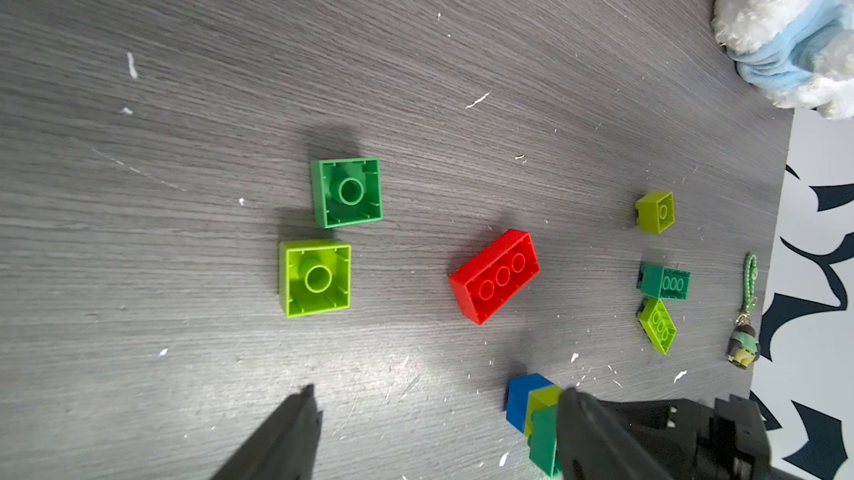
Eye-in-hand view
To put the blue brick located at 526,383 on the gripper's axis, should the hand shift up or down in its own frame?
The gripper should go down.

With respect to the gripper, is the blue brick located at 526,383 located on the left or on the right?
I'd say right.

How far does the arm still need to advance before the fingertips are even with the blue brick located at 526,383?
Around 13.4 centimeters to go.

